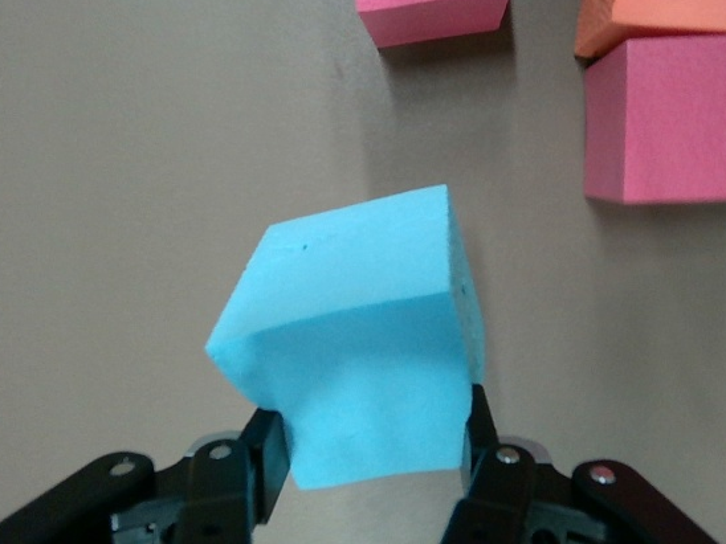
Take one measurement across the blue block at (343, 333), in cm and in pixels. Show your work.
Physical size ≈ 8.0 cm
Edges: (315, 214), (378, 477)
Size in pixels = sqrt((378 - 315)^2 + (477 - 214)^2) = 270 px
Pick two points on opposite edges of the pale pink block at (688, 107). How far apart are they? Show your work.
Physical size ≈ 6.0 cm
Edges: (687, 37), (690, 201)
Size in pixels = sqrt((690 - 687)^2 + (201 - 37)^2) = 164 px
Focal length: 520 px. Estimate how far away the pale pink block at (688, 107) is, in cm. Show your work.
Depth = focal length * physical size / size in pixels = 520 * 6.0 / 164 = 19.0 cm
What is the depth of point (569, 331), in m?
0.26
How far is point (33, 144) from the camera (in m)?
0.27
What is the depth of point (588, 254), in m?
0.26
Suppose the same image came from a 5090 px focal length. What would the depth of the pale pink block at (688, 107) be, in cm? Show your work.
Depth = focal length * physical size / size in pixels = 5090 * 6.0 / 164 = 186.2 cm
